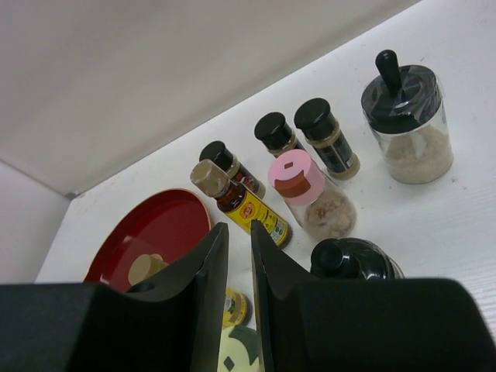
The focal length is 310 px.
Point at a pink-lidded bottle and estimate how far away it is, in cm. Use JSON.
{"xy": [319, 205], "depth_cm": 30.3}
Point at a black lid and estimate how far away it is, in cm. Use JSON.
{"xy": [314, 118], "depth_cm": 31.3}
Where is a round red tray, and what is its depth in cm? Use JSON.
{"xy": [166, 226], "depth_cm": 53.7}
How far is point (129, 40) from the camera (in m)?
0.555
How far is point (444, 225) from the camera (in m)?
0.287
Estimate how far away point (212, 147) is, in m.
0.394
